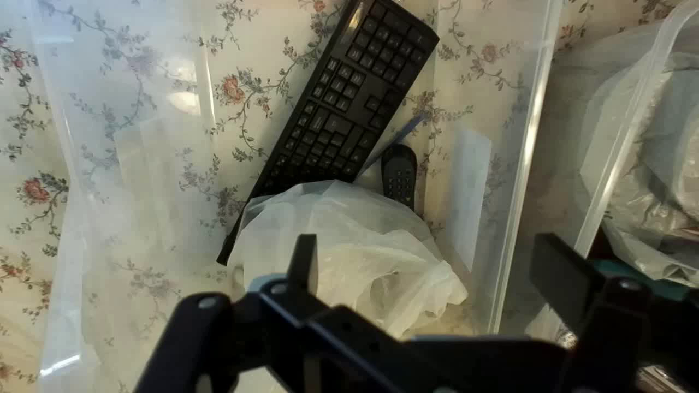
<question>What distance is point (513, 27) from the camera at?
a) 188cm
b) 55cm
c) 101cm
d) 350cm</question>
<answer>b</answer>
<question>How far is it from point (152, 189) over to point (206, 326)?
a) 41cm
b) 58cm</question>
<answer>b</answer>
<question>i need the depth for point (354, 321)
a) 9cm
b) 6cm</question>
<answer>a</answer>
